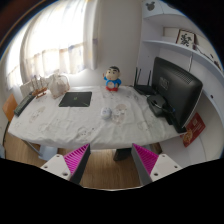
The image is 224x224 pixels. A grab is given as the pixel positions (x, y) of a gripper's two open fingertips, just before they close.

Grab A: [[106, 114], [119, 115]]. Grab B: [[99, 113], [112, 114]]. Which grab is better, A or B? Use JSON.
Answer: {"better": "B", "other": "finger_hits_object"}

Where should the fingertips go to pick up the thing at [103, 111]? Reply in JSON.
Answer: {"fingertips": [[99, 113], [113, 114]]}

